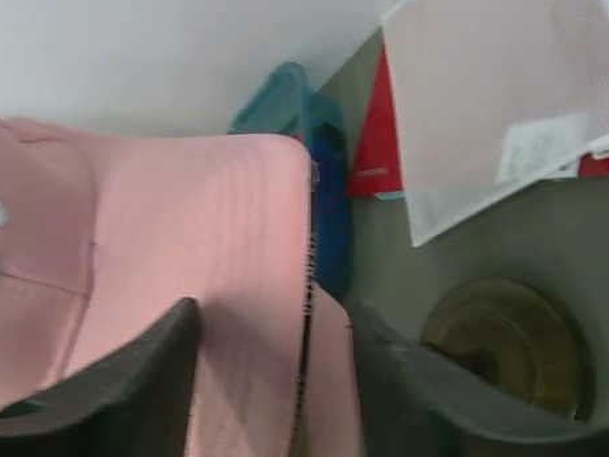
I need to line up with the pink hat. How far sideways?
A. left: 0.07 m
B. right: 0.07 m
A
